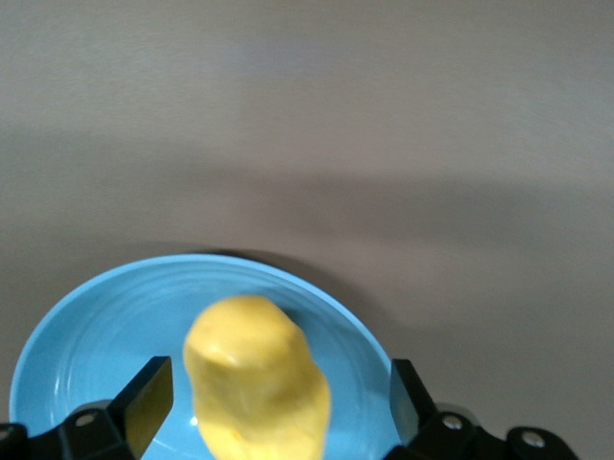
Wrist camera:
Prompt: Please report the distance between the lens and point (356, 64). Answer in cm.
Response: 16.6

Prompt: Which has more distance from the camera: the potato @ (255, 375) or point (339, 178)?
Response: point (339, 178)

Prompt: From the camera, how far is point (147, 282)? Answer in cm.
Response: 17.9

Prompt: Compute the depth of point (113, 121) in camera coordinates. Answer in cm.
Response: 17.3

